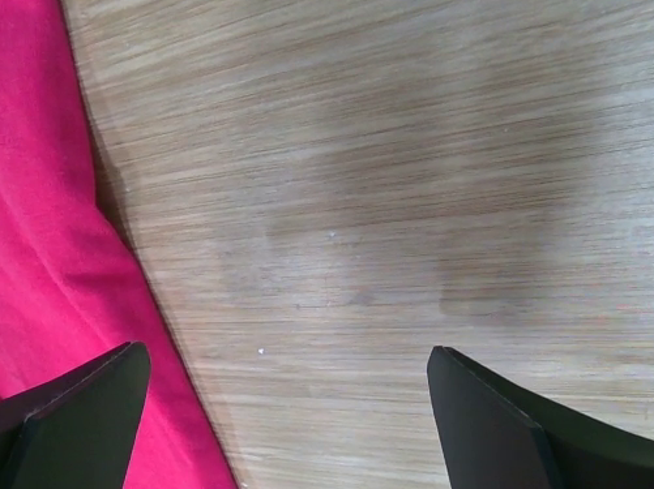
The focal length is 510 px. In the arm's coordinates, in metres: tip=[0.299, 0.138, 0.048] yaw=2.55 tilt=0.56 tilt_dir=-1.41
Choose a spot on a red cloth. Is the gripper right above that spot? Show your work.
Red cloth: pixel (7, 281)
Where the gripper would land: (325, 303)
Offset right in the image ≈ -0.153 m
Offset up in the image ≈ -0.018 m, ignoring height (the point only appears above the landing spot because of the viewpoint)
Image right, in the arm's axes = (cos(yaw), sin(yaw)) = (cos(2.55), sin(2.55)) = (-0.830, 0.558)
Image up, in the arm's axes = (-sin(yaw), cos(yaw)) = (-0.558, -0.830)
Move = offset right * image right + offset up * image up = -0.153 * (-0.830, 0.558) + (-0.018) * (-0.558, -0.830) = (0.137, -0.070) m
Goal = tip + move = (0.299, 0.138) + (0.137, -0.070) = (0.436, 0.068) m
Length of the move = sqrt(0.137^2 + (-0.070)^2) = 0.154 m
Lined up (within 0.02 m)? 0.154 >= 0.02, so no
